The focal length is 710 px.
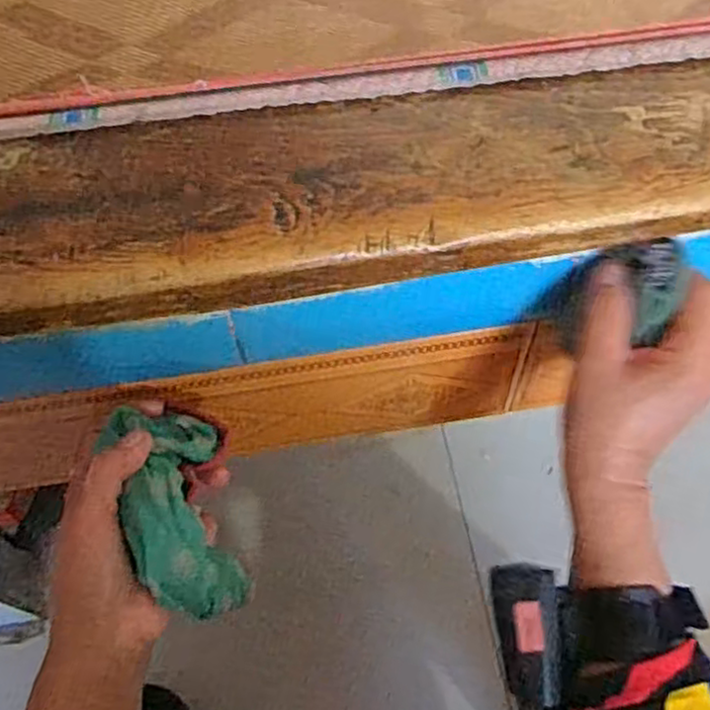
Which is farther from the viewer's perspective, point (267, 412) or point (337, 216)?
point (267, 412)

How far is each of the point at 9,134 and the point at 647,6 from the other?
39.2 centimetres

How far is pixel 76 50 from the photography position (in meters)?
0.44

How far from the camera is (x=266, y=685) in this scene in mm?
874

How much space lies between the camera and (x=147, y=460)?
376 mm

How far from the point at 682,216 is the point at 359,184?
0.535ft

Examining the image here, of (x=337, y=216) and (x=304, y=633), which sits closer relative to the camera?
(x=337, y=216)

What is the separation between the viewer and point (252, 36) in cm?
45.6

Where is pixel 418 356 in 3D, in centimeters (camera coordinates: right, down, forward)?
(4.2, 0.1, 47.1)

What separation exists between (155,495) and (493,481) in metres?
0.71

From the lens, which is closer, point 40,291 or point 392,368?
point 40,291

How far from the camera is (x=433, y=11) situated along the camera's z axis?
1.490ft

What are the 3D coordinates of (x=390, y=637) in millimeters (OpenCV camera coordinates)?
(45, 360, 910)

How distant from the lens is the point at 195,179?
1.226 feet

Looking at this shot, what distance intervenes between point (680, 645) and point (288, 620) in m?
0.63

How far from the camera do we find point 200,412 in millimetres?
473

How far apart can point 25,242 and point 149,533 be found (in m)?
0.16

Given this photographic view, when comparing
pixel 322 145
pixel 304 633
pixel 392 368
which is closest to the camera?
pixel 322 145

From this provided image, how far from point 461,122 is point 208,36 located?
0.605 feet

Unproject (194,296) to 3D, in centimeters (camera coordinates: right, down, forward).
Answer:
(-8.0, -2.9, 35.5)

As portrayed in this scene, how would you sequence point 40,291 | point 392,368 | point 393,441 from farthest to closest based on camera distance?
point 393,441 → point 392,368 → point 40,291

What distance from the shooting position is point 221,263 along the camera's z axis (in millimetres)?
349

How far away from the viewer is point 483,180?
1.202 feet
